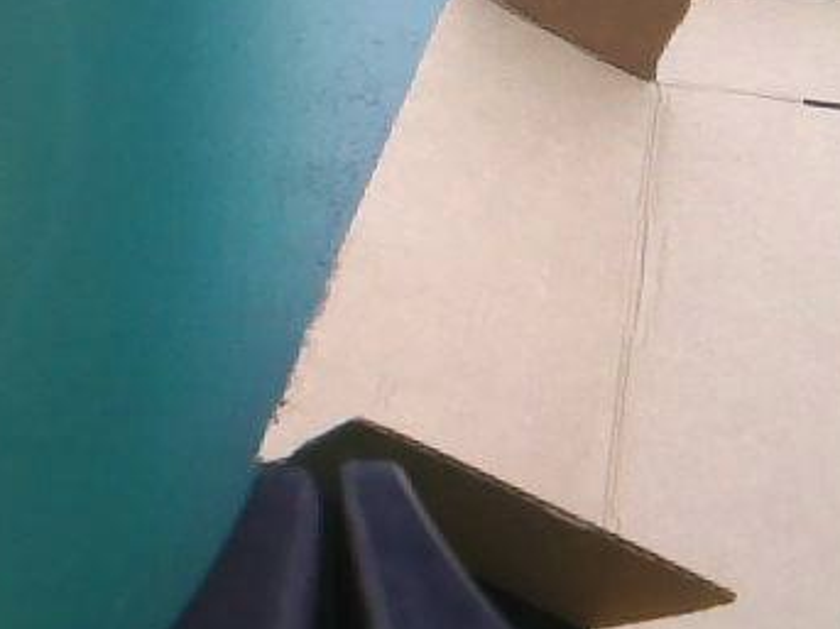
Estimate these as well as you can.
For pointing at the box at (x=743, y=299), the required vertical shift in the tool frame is down.
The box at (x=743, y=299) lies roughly 0.336 m from the fingertips.
